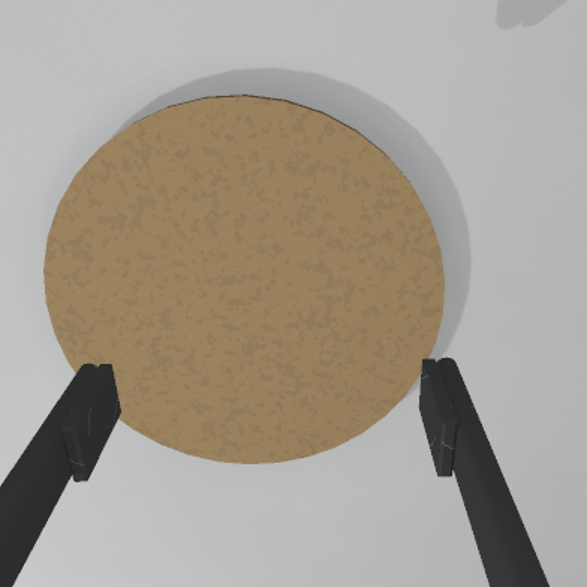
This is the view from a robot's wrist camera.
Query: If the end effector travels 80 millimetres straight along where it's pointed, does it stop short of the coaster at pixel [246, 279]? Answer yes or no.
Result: no
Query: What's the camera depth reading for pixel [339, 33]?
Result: 133 millimetres
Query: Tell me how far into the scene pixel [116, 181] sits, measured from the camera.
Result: 142 millimetres
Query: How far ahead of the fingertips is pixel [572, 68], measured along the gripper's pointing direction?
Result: 50 millimetres
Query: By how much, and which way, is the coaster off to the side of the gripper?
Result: left by 8 millimetres
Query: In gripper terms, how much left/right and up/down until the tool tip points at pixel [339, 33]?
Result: right by 14 millimetres, then up by 60 millimetres
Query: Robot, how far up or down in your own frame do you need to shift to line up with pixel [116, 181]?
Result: up by 29 millimetres
